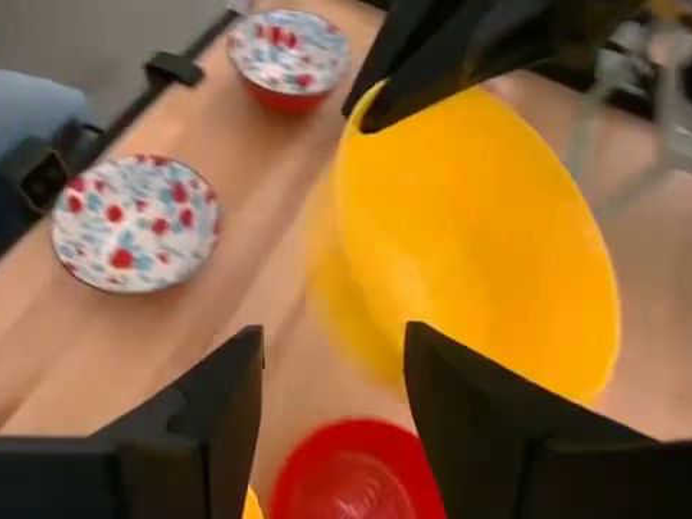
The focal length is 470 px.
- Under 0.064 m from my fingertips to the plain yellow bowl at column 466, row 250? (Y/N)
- N.
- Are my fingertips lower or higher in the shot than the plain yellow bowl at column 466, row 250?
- Lower.
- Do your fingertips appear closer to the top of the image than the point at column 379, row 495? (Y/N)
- Y.
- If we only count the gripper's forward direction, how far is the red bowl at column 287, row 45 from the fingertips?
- Approximately 436 mm.
